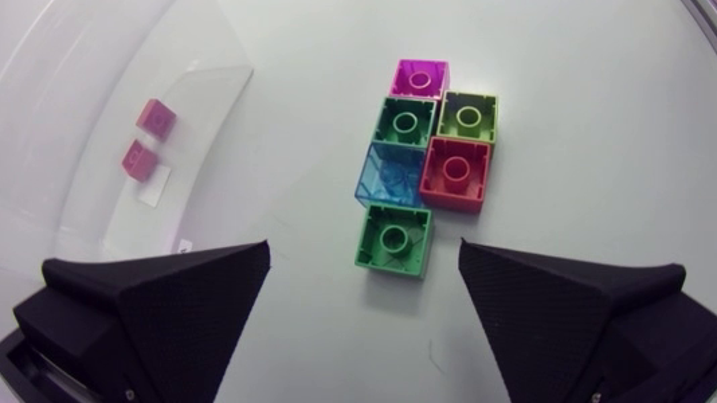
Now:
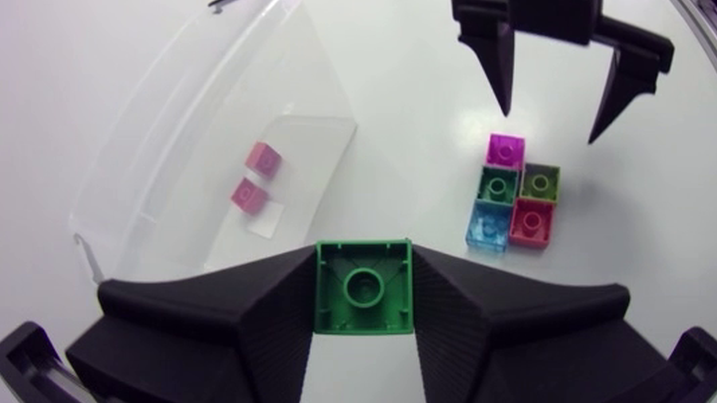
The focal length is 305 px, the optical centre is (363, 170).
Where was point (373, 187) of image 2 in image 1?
[260, 138]
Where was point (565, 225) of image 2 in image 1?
[505, 176]
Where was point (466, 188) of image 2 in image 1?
[366, 131]
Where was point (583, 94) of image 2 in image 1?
[530, 23]
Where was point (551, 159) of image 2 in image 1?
[485, 89]
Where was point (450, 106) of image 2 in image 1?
[359, 41]
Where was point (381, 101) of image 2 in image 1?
[284, 44]
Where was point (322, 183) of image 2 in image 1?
[210, 139]
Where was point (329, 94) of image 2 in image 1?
[212, 32]
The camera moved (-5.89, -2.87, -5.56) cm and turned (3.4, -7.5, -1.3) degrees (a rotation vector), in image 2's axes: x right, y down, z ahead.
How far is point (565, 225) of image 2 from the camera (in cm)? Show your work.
In image 1: (505, 176)
Lens distortion: too large to triangulate
Depth ≈ 20.3 cm
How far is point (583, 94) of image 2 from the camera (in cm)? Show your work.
In image 1: (530, 23)
Lens distortion: too large to triangulate
Depth ≈ 24.6 cm
